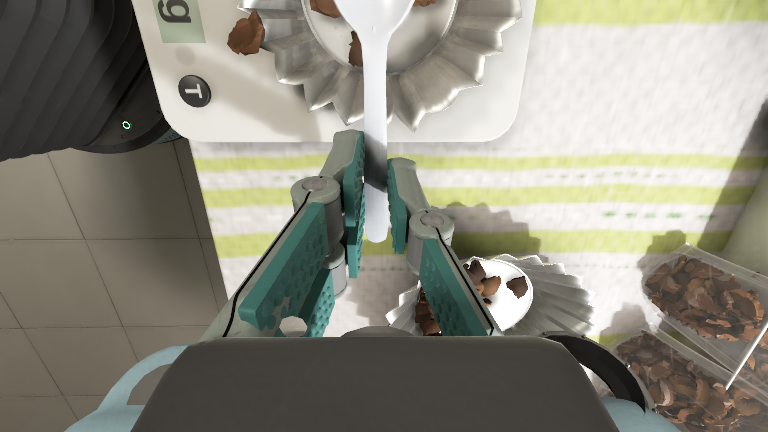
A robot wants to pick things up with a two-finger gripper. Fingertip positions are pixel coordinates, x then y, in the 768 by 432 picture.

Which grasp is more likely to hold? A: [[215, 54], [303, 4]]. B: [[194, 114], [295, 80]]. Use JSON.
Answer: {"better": "A", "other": "slips"}

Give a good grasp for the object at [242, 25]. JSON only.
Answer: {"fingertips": [[212, 62], [319, 20]]}

